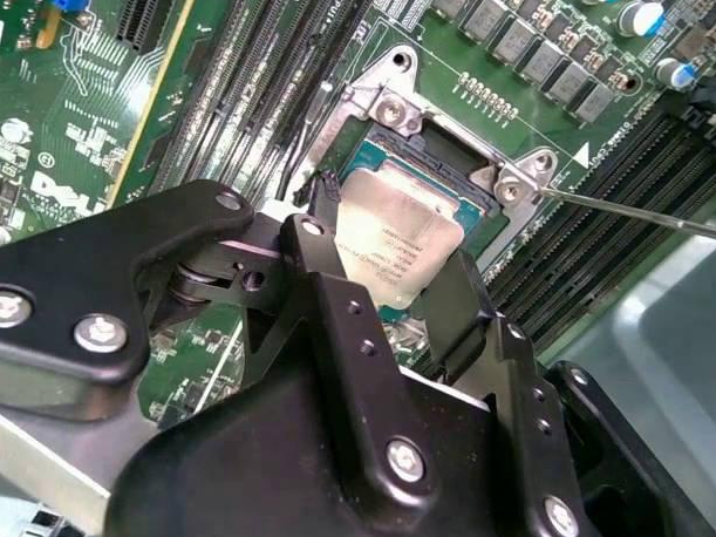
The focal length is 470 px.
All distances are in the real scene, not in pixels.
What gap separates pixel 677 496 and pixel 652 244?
0.098 meters

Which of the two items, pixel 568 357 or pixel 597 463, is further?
pixel 568 357

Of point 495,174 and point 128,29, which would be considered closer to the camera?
point 128,29

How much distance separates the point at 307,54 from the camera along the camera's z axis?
0.441 feet

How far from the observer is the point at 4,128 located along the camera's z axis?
145 mm

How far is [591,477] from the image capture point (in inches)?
3.82

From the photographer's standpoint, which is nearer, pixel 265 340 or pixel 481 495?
pixel 481 495

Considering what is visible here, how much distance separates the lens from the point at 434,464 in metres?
0.064

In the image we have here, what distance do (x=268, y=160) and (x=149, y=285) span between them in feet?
0.254

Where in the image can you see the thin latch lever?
(636, 215)

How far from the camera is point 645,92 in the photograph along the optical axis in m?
0.140

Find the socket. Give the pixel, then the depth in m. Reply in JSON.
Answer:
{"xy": [443, 149], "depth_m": 0.148}

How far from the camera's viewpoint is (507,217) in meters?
0.160

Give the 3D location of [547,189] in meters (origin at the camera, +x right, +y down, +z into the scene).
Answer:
(0.059, -0.025, 0.145)

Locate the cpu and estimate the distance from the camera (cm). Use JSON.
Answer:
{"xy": [396, 231], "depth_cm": 14.7}

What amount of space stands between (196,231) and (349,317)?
0.035m

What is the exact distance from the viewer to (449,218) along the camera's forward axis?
146 millimetres

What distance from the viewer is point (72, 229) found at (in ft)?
0.243

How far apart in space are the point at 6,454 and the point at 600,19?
0.535ft

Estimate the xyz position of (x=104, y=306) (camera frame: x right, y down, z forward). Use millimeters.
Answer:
(-36, 5, 65)
